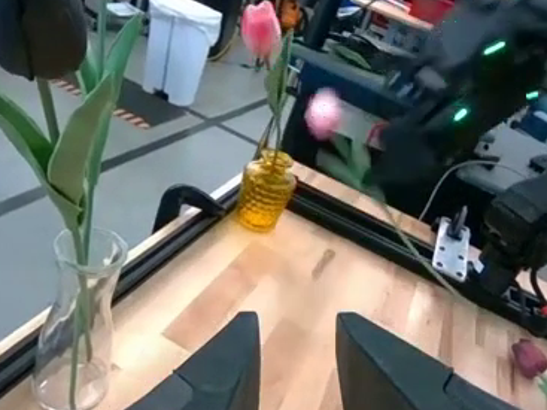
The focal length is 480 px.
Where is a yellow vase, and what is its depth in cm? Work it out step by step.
Pixel: (267, 190)
Opposite edges: (240, 185), (291, 196)
Size in the image = sqrt((291 - 240)^2 + (196 - 185)^2) = 52 px
Real size: about 7.0 cm
Depth = focal length * real size / size in the image = 480 * 7.0 / 52 = 64.6 cm
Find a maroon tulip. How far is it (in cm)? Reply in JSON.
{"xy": [531, 363], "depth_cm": 56.7}
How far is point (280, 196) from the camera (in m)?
0.638
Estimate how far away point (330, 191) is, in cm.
81.2
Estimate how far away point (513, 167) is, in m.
1.043
